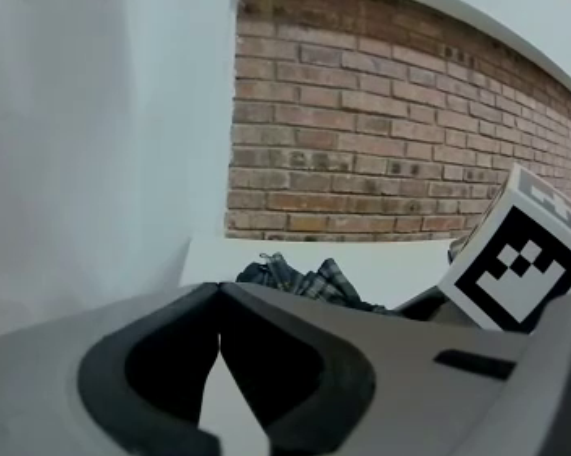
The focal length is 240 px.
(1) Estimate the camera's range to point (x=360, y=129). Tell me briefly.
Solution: Measured from the camera, point (x=360, y=129) is 68 cm away.
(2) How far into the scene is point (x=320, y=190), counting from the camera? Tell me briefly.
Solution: The distance between the lens and point (x=320, y=190) is 71 cm.
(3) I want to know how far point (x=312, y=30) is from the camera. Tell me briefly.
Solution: From the viewpoint of this photo, point (x=312, y=30) is 54 cm away.
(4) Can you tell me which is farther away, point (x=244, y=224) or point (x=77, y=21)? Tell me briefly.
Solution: Given point (x=244, y=224) and point (x=77, y=21), the farther one from the lens is point (x=244, y=224).
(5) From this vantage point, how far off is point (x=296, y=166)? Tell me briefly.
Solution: Looking through the camera, point (x=296, y=166) is about 67 cm away.
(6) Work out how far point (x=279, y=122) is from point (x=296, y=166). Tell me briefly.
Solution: The estimated distance from point (x=296, y=166) to point (x=279, y=122) is 13 cm.
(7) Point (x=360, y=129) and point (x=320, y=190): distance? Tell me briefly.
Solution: The distance from point (x=360, y=129) to point (x=320, y=190) is 21 cm.
